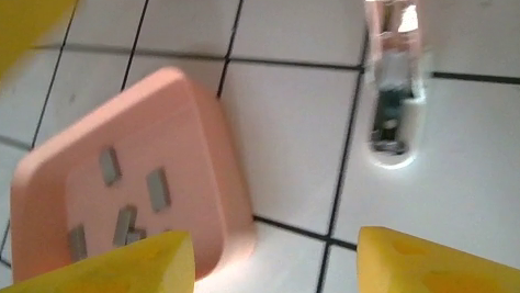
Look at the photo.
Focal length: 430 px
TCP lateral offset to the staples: 10.3 centimeters to the left
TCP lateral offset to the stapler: 6.3 centimeters to the right
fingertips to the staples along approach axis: 17.9 centimeters
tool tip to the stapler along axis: 14.1 centimeters
